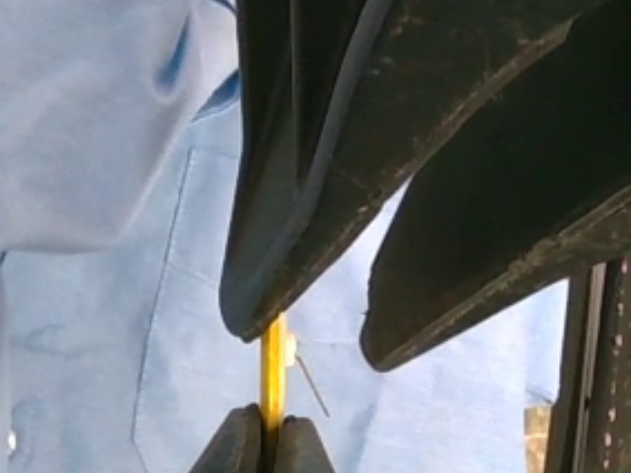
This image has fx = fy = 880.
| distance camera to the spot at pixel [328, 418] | 13 inches |
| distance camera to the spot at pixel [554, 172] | 5 inches |
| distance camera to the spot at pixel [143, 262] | 12 inches |
